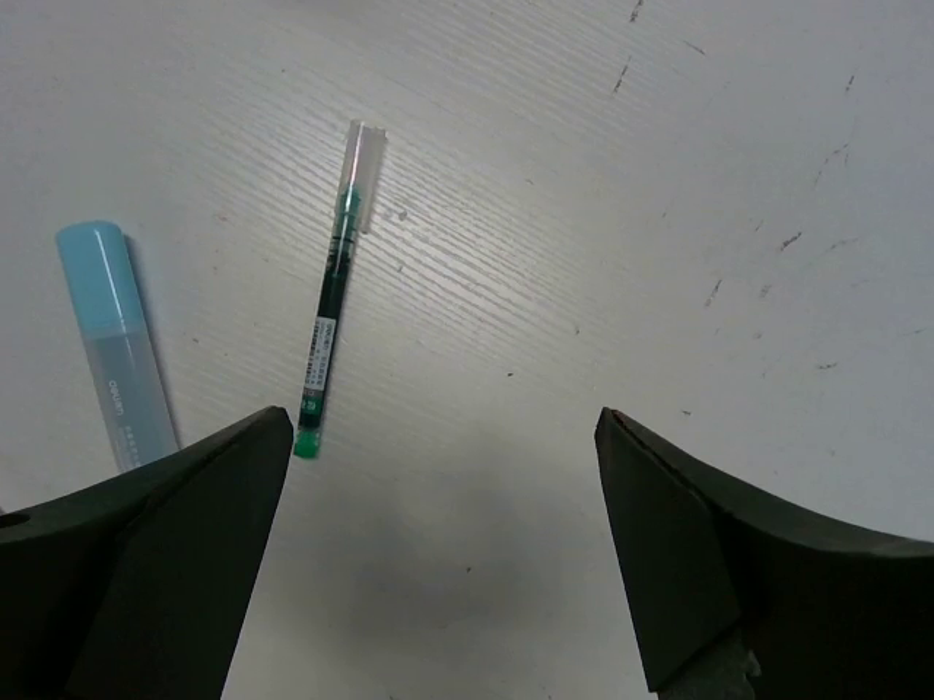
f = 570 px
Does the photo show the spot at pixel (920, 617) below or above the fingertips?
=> Below.
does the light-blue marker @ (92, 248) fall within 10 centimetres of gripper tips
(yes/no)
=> No.
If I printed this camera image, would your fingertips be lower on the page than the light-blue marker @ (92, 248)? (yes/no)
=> Yes.
